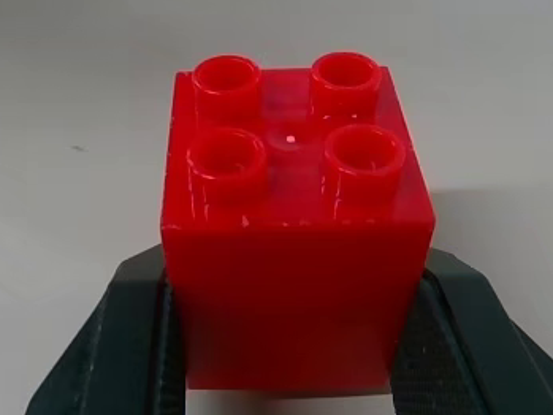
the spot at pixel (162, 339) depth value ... 7 cm.
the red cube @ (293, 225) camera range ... 7 cm.
